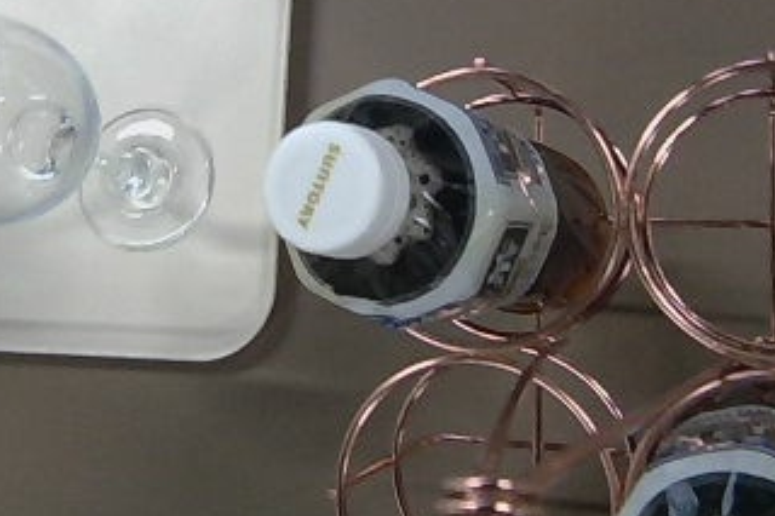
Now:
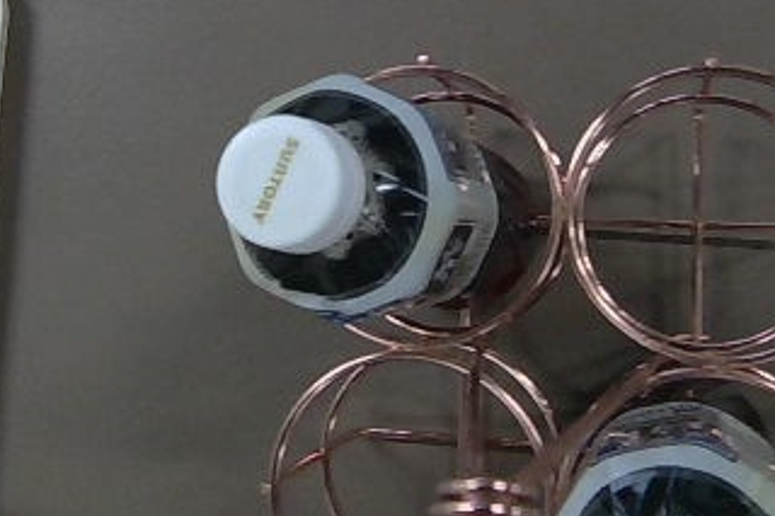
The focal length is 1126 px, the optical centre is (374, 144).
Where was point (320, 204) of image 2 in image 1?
moved
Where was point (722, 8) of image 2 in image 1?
out of view
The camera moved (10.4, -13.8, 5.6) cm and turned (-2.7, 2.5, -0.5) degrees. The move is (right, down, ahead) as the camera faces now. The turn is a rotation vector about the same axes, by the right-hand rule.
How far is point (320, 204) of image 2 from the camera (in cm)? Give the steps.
Same point in image 1: it moved, so can't triangulate
Estimated depth ≈ 28.8 cm
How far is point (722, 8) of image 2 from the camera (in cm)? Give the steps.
Same point in image 1: out of view, so can't triangulate
Estimated depth ≈ 45.2 cm
